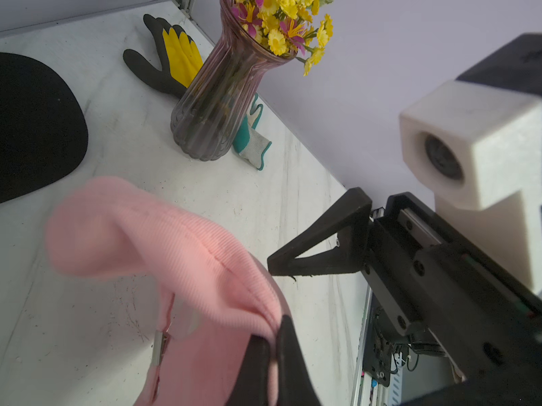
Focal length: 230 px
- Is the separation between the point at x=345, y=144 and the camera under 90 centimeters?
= yes
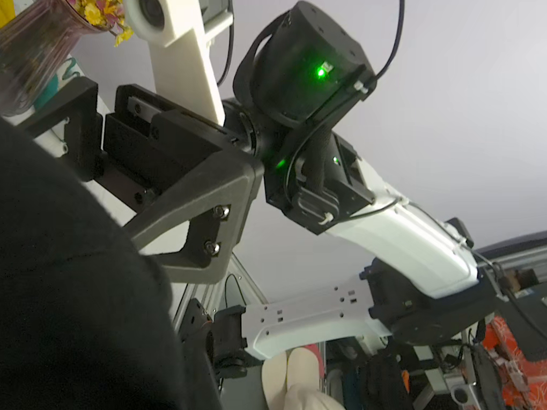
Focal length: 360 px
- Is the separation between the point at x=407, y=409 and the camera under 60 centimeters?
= no
